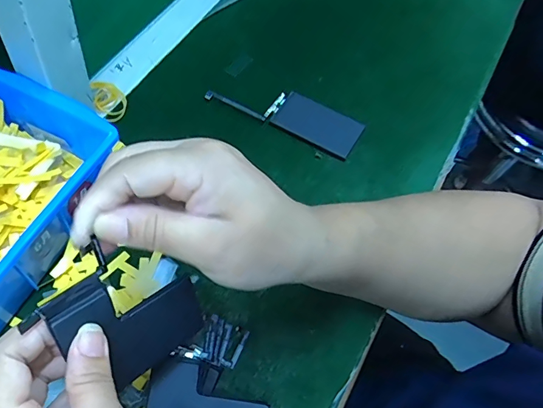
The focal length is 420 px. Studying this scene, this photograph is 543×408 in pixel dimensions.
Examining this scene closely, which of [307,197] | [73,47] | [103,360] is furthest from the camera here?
[307,197]

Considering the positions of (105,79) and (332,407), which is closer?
(332,407)

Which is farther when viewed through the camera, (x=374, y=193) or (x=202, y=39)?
(x=202, y=39)

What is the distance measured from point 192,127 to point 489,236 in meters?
0.254

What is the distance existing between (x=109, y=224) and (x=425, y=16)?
500mm

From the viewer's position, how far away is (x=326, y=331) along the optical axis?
0.315m

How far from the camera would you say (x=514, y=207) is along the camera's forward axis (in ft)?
1.092

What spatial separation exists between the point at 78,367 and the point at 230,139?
0.892ft

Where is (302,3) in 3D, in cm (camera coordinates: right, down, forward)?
(3.5, -27.5, 63.9)

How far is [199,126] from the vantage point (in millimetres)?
400

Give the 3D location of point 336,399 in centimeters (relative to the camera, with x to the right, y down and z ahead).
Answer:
(4.3, 13.5, 28.7)

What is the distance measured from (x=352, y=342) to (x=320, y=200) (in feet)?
0.416

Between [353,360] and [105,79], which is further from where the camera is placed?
[105,79]

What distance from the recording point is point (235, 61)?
456mm

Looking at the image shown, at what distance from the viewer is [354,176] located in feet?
1.309

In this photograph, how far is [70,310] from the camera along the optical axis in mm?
169

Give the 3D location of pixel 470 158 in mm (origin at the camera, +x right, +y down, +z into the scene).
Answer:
(581, -126, 1427)

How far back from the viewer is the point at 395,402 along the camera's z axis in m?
0.311

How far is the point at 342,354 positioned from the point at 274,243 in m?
0.158

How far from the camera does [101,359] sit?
170 mm

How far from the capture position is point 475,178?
149.2cm

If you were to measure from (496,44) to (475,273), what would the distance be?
0.340 m

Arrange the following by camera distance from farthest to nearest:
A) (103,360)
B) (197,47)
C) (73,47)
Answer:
(197,47) → (73,47) → (103,360)
